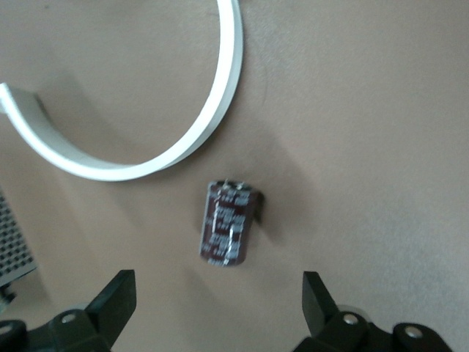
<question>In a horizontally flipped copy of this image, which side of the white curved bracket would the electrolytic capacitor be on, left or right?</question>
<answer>Left</answer>
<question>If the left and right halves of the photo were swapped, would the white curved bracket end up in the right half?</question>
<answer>Yes</answer>
